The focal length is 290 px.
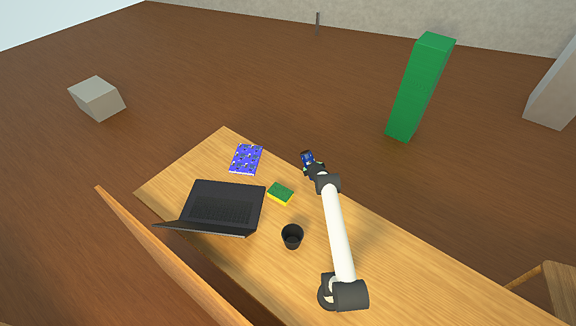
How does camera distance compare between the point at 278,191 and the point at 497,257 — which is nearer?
the point at 278,191

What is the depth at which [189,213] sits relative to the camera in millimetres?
1265

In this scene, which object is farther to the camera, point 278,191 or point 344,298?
point 278,191

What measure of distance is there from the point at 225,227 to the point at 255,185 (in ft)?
0.904

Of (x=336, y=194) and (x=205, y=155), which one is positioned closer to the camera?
(x=336, y=194)

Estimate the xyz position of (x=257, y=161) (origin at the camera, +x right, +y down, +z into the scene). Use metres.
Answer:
(-0.154, -0.005, 1.455)

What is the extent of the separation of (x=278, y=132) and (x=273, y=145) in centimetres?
17.2

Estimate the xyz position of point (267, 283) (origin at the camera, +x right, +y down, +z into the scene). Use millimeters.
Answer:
(-77, 448, 1084)

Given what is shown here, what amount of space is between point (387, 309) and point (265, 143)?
1.817 meters

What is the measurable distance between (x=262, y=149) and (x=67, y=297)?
1.498 m

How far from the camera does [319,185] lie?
99.9 centimetres

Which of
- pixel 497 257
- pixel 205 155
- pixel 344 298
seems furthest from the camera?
pixel 497 257

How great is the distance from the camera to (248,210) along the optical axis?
127.4 centimetres

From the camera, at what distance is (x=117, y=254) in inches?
76.09

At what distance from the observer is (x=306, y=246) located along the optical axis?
1.179 meters

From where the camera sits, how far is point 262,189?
1353 mm

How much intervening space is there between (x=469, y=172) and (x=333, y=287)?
7.037 feet

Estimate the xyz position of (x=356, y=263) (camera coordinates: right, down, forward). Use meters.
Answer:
(0.266, 0.390, 1.136)

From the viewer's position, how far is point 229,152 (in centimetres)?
152.2

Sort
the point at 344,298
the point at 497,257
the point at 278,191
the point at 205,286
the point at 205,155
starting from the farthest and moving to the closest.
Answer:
the point at 497,257, the point at 205,155, the point at 278,191, the point at 205,286, the point at 344,298

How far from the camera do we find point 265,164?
1.470 m

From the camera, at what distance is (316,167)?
1142 millimetres

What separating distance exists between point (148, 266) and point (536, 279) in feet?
8.076
